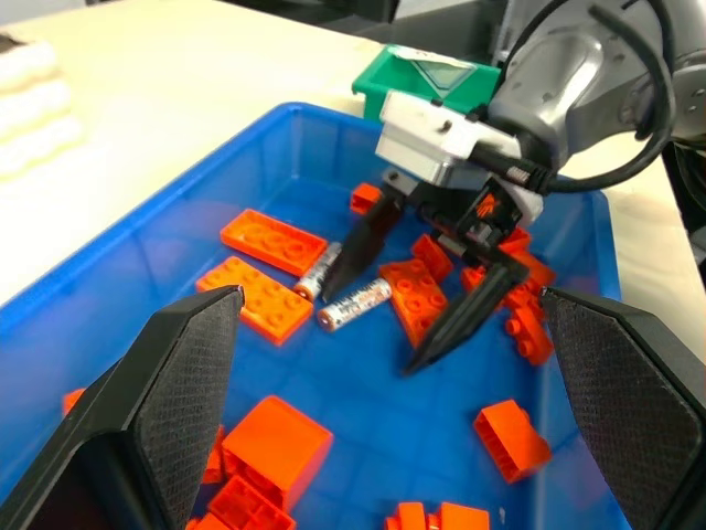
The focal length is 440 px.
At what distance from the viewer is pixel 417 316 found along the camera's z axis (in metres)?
0.245

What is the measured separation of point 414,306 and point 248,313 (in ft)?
0.304

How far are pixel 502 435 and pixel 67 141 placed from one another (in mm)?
379

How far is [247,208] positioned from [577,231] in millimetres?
218

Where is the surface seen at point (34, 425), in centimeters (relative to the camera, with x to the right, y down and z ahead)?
(-13.0, 6.5, 17.6)

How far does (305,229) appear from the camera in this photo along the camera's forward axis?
11.91 inches

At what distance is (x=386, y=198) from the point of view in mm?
258

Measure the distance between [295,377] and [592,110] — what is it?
0.194 m

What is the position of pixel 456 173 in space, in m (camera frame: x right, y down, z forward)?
(0.045, -0.041, 0.189)

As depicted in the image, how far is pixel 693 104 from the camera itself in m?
0.210

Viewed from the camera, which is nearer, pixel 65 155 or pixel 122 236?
pixel 122 236

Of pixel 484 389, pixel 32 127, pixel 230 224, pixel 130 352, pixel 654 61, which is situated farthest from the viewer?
pixel 32 127

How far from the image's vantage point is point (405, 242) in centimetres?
30.3

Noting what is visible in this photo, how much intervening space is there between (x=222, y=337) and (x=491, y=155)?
0.451 ft

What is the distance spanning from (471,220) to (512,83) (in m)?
0.073

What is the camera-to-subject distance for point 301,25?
68.2cm

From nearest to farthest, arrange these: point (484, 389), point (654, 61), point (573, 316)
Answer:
point (573, 316)
point (654, 61)
point (484, 389)

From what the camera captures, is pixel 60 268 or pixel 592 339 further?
pixel 60 268

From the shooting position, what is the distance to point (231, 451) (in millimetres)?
161

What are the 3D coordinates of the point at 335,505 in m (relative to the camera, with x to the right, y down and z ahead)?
(-0.007, 0.098, 0.177)

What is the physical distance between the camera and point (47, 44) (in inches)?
12.43

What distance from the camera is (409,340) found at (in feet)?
0.792

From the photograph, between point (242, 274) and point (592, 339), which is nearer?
point (592, 339)
